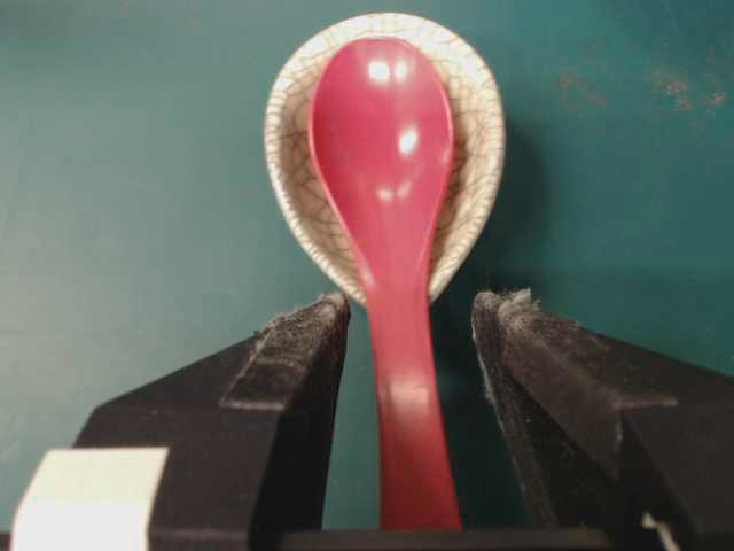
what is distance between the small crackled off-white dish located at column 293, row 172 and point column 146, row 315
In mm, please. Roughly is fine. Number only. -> 57
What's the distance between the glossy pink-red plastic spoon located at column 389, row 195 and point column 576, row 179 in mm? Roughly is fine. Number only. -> 59
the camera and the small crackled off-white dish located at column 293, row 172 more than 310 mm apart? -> no
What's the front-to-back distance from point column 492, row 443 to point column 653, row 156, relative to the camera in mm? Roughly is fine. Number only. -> 31
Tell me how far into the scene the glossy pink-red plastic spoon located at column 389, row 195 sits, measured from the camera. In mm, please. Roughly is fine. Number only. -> 194
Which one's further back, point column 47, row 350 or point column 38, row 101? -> point column 38, row 101
